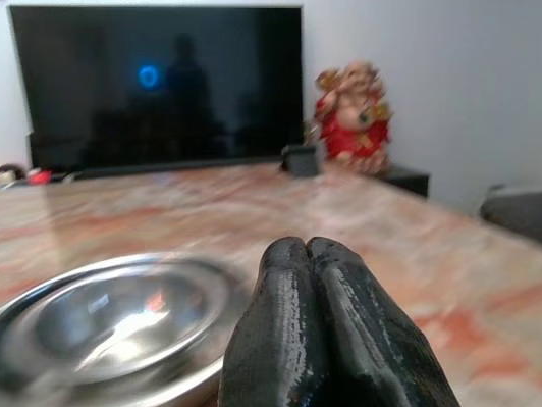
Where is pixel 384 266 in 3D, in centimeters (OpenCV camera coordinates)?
(11.3, 6.3, 41.1)

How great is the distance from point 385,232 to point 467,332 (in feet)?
0.714

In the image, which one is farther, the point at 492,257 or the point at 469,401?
the point at 492,257

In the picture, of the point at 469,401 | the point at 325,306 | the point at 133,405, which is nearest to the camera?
the point at 325,306

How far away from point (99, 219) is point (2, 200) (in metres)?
0.315

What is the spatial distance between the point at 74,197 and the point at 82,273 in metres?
0.537

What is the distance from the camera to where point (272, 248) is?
0.091 meters

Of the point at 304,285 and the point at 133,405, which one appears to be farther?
the point at 133,405

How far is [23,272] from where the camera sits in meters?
0.436

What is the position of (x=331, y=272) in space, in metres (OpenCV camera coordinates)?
(0.011, 0.013, 0.077)

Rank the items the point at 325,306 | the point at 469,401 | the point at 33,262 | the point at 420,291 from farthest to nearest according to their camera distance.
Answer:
the point at 33,262 > the point at 420,291 > the point at 469,401 > the point at 325,306

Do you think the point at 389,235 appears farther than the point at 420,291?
Yes

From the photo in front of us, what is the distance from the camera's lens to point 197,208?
2.139ft

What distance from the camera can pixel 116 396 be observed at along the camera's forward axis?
196 millimetres

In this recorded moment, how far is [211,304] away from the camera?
0.261 meters

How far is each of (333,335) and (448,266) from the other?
15.02 inches

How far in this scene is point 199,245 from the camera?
489 millimetres

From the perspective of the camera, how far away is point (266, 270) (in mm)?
80

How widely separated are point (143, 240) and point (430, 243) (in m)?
0.343

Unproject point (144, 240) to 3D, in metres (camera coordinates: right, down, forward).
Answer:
(-0.159, 0.046, 0.516)

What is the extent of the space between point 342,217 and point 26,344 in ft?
1.356

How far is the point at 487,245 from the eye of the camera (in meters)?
0.454

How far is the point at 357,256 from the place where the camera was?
0.283ft
